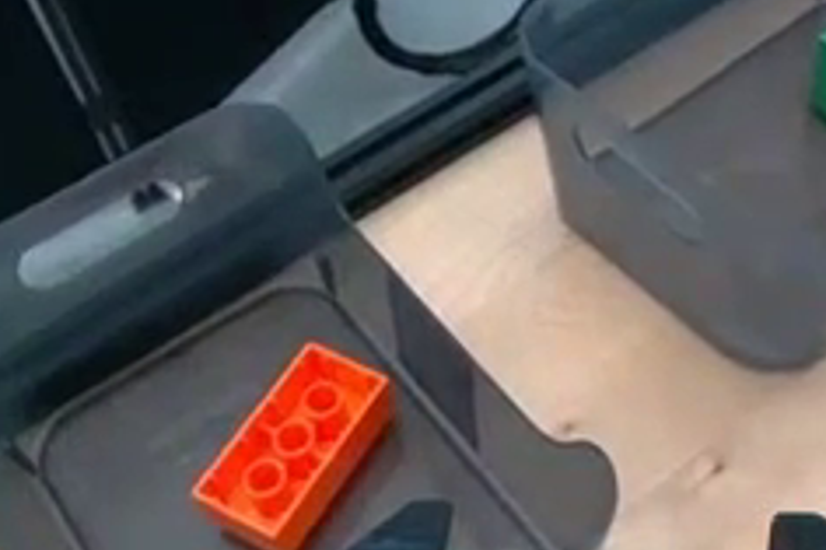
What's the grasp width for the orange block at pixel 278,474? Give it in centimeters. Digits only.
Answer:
3.7
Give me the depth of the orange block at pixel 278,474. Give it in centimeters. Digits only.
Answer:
35.5
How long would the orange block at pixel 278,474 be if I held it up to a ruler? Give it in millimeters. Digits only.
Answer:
67
